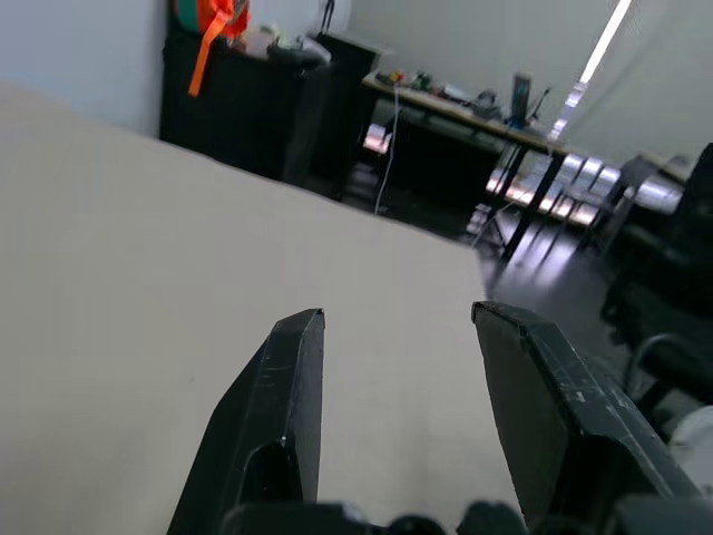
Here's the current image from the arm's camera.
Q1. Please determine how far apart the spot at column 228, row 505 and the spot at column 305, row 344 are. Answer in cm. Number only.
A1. 3.0

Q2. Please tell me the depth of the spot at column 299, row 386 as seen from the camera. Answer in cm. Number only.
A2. 6.9

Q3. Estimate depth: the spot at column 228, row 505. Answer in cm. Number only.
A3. 5.8

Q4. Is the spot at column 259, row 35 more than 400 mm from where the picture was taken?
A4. yep

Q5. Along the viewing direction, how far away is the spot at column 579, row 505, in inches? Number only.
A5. 2.6

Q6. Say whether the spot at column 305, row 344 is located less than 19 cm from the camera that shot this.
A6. yep

